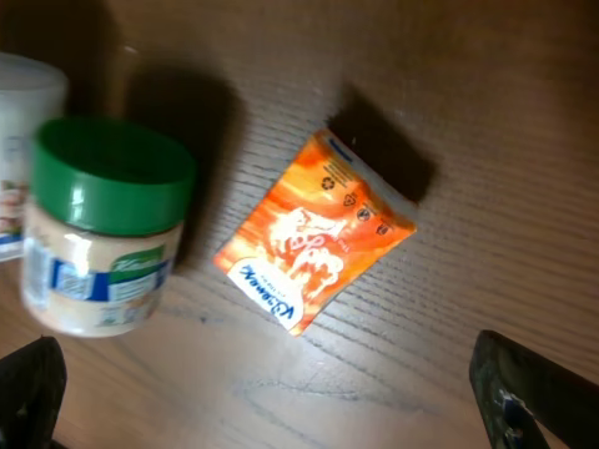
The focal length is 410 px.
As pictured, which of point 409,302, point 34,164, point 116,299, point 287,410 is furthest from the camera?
point 287,410

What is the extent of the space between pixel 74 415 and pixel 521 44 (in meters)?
0.367

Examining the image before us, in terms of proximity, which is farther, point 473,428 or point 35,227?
point 473,428

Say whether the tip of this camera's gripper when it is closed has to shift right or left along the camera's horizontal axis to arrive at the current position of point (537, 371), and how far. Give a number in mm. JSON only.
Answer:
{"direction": "right", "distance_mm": 52}

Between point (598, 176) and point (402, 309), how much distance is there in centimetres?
8.9

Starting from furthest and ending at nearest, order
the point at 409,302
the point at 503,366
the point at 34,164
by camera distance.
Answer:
the point at 409,302, the point at 34,164, the point at 503,366

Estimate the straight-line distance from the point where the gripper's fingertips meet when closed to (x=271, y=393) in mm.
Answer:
151

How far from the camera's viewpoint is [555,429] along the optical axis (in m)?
0.072

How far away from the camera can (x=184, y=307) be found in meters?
0.229

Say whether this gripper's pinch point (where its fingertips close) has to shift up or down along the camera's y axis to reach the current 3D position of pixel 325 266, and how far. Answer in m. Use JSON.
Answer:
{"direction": "up", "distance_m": 0.019}

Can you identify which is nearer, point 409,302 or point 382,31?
point 382,31

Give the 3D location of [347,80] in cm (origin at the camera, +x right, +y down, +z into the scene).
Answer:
(1.9, -5.7, 16.2)

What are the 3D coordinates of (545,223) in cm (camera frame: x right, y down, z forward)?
(9.2, 0.0, 16.1)

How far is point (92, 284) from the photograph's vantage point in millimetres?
156

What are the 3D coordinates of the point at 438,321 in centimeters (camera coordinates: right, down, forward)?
(6.1, 4.3, 18.7)

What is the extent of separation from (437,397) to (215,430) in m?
0.143

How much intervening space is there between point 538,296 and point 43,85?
0.225m

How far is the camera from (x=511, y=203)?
162 mm

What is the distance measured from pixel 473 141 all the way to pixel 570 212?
0.043m

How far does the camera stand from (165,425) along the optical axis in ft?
0.892

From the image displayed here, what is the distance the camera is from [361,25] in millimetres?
154

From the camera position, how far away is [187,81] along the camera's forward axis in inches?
7.09

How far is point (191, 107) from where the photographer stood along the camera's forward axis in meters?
0.184

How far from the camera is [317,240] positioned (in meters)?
0.153

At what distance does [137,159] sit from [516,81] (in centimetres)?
14.3

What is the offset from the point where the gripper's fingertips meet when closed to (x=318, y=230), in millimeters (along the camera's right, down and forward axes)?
(16, -32, 58)

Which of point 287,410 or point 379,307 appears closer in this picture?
point 379,307
